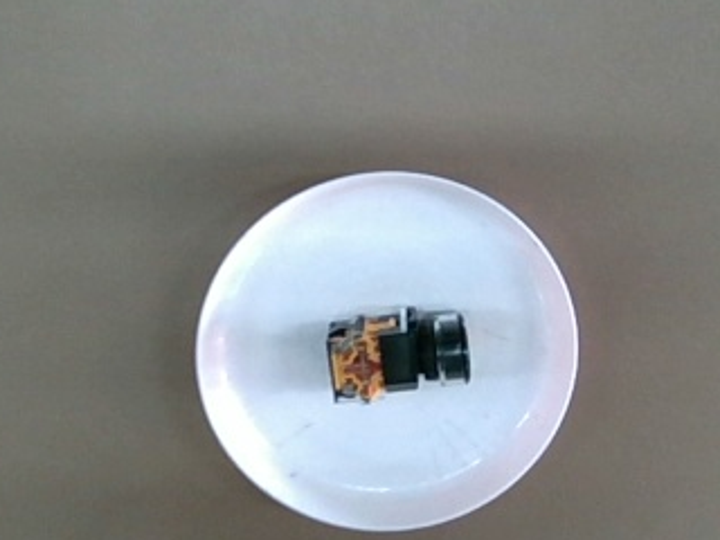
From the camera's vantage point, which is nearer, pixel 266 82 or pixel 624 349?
pixel 266 82

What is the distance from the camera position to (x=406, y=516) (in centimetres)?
44.9

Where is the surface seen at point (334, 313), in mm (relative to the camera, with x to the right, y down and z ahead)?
(-13, 22, 433)

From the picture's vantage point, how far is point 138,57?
0.401m

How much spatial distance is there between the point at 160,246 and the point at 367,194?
104mm

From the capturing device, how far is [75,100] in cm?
40.5

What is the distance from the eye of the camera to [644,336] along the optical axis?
0.442 m

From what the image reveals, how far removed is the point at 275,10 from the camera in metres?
0.397

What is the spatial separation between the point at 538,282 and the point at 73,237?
22.7 centimetres

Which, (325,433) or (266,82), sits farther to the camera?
(325,433)

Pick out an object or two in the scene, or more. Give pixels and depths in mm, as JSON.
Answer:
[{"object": "switch", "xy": [394, 352], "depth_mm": 410}, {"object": "plate", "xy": [304, 286], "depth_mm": 428}]

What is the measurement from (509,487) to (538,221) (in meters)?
0.144

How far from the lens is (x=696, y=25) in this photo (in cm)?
40.4

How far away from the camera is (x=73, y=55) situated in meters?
0.400

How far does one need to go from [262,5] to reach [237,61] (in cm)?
2.8

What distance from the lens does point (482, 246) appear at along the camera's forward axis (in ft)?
1.388

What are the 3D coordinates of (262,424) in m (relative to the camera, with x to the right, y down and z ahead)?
(-0.049, 0.078, 0.441)

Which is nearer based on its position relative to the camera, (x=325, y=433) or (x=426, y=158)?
(x=426, y=158)
